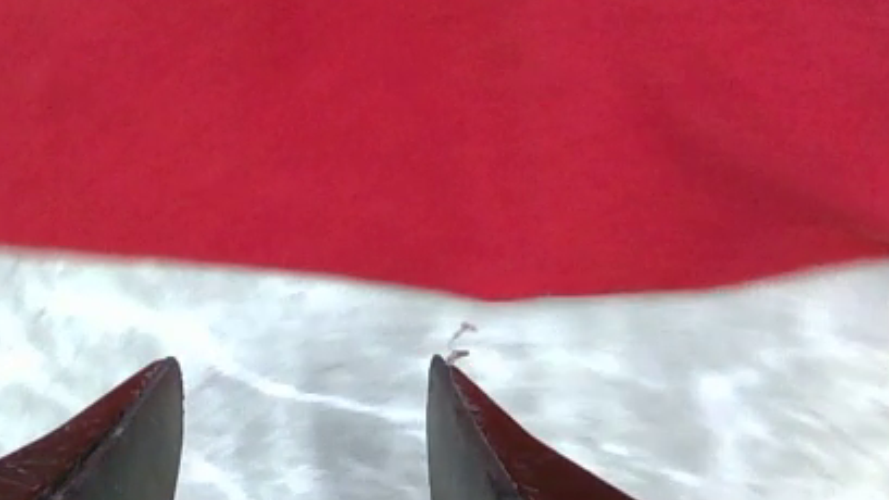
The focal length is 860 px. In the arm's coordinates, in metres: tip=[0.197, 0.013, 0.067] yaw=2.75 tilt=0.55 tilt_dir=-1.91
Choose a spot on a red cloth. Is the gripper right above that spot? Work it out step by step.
Red cloth: pixel (503, 29)
Spot straight below the gripper: (320, 269)
Error right in the picture ≈ 0.040 m
Error up in the picture ≈ 0.057 m
Picture right, in the arm's axes = (cos(yaw), sin(yaw)) = (cos(2.75), sin(2.75)) = (-0.924, 0.382)
Picture up, in the arm's axes = (-sin(yaw), cos(yaw)) = (-0.382, -0.924)
Move = error right × picture right + error up × picture up = 0.040 × (-0.924, 0.382) + 0.057 × (-0.382, -0.924) = (-0.059, -0.037) m
New position = tip + move = (0.197, 0.013) + (-0.059, -0.037) = (0.138, -0.024) m
Distance to move = √((-0.059)² + (-0.037)²) = 0.070 m
Lined up (within 0.02 m)? 0.070 ≥ 0.02, so no
